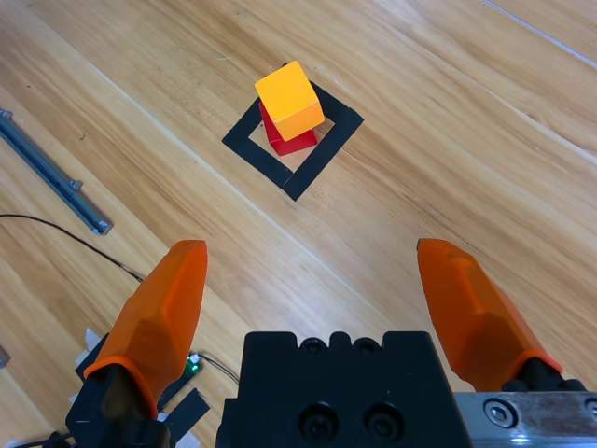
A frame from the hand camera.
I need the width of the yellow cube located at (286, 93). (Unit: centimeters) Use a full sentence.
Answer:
Measured across, the yellow cube located at (286, 93) comes to 3.8 centimeters.
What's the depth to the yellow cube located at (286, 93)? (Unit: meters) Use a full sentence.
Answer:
The yellow cube located at (286, 93) sits 0.279 meters from the camera.
